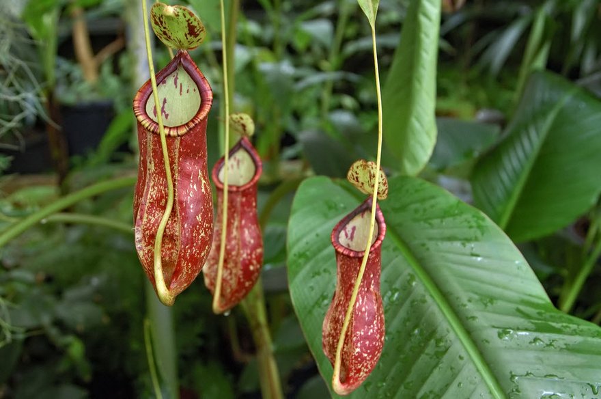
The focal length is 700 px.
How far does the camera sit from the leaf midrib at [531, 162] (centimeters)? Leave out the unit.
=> 89.6
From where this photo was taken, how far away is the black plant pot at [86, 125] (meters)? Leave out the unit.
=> 1.902
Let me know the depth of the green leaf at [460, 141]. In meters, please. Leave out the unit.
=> 0.922
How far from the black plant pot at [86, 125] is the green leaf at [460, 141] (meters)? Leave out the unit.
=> 1.268
